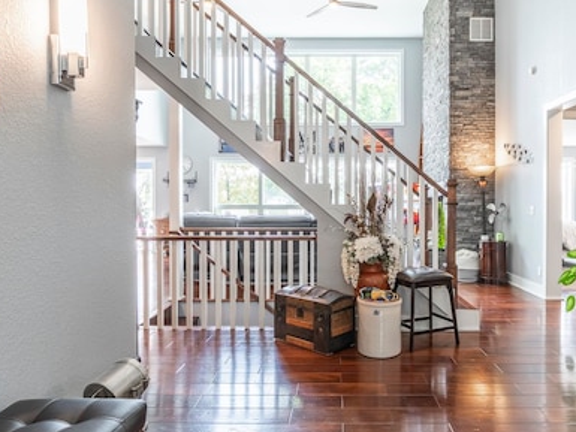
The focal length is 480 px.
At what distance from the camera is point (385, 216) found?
4045mm

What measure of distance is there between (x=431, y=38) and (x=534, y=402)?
23.2 feet

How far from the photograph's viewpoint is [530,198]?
18.9 feet

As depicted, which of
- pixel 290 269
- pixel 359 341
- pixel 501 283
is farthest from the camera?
pixel 501 283

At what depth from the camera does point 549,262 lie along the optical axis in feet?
17.5

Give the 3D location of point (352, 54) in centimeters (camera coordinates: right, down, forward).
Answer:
(151, -375, 1075)

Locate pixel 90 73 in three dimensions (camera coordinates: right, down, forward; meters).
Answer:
(-0.84, -0.62, 2.15)

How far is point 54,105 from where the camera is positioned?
6.16 ft

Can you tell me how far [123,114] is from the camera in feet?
8.18

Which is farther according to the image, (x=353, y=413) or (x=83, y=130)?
(x=353, y=413)

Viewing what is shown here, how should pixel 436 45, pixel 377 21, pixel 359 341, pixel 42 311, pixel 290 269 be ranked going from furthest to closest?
pixel 377 21 → pixel 436 45 → pixel 290 269 → pixel 359 341 → pixel 42 311

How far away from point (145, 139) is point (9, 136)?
908 centimetres

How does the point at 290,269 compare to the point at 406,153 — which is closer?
the point at 290,269

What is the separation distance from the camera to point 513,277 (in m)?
6.36

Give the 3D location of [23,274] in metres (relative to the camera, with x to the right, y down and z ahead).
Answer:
(-0.86, 0.19, 1.70)

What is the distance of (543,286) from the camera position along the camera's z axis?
5427 mm

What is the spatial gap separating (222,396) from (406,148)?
8600 millimetres

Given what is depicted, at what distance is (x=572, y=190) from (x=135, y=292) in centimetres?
919

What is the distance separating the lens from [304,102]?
14.6 ft

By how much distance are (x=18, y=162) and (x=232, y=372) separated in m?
2.22

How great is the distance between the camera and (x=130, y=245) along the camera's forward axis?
2.55 metres

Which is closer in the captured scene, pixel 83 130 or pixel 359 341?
pixel 83 130

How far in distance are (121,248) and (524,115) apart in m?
5.41
